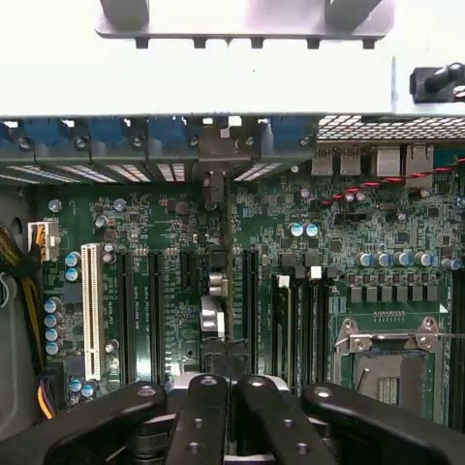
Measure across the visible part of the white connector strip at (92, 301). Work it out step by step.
Actual size ≈ 8.5 cm
Edges: (90, 244), (95, 379)
Size in the image = √((95 - 90)² + (379 - 244)²) = 135 px
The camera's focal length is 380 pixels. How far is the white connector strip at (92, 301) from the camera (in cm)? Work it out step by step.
Depth = focal length × actual size / size in the image = 380 × 8.5 / 135 = 23.9 cm
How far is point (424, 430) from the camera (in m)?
0.08
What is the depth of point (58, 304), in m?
0.24
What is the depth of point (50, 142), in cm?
13.0
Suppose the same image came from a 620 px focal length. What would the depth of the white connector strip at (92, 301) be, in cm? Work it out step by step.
Depth = focal length × actual size / size in the image = 620 × 8.5 / 135 = 39.0 cm
